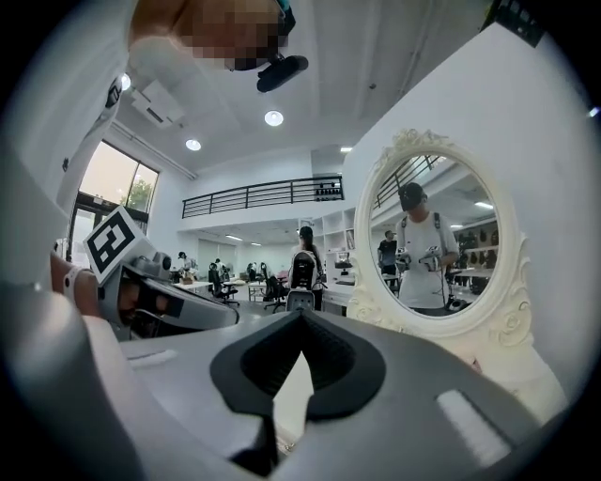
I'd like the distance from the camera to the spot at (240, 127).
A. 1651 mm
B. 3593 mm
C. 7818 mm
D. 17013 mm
B
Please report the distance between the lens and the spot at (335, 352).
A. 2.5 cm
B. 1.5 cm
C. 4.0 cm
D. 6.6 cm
D
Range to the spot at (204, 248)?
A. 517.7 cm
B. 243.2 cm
A
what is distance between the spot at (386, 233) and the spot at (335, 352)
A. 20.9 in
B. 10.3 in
A
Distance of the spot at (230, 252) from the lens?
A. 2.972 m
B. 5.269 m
B
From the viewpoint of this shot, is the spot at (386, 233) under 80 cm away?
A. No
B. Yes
B
